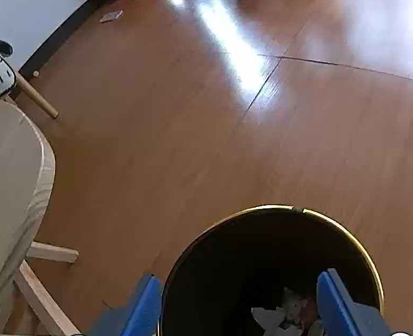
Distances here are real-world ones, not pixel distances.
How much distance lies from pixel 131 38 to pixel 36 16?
2.843ft

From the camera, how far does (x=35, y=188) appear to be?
0.251m

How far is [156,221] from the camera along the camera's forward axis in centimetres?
75.4

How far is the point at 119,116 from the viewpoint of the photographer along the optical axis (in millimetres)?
1076

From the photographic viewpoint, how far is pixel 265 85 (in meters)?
0.862

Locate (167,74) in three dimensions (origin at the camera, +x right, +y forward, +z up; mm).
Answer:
(-136, 1089, 319)

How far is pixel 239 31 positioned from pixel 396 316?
0.988 meters

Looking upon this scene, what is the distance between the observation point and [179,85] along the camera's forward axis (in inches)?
40.36

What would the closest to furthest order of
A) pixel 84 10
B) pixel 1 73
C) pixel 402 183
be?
pixel 402 183 → pixel 1 73 → pixel 84 10

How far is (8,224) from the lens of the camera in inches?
9.57

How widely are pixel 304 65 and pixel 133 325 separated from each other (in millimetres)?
880

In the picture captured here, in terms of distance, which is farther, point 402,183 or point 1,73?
point 1,73

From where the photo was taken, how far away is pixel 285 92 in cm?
81.8

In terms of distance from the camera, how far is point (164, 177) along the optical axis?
0.824m

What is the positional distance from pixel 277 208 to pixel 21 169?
27.1 cm

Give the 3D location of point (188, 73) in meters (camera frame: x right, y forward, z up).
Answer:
(-0.062, 1.044, 0.312)

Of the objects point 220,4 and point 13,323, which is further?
point 220,4

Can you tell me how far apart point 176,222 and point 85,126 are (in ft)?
2.059

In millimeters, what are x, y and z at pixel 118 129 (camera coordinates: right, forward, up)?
(-287, 1032, 127)

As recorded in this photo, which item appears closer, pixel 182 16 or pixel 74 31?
pixel 182 16

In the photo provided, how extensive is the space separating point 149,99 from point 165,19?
0.569m

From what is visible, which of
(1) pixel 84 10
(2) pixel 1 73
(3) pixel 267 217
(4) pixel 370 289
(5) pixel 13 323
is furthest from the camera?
(1) pixel 84 10

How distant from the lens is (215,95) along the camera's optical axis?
92.1 cm
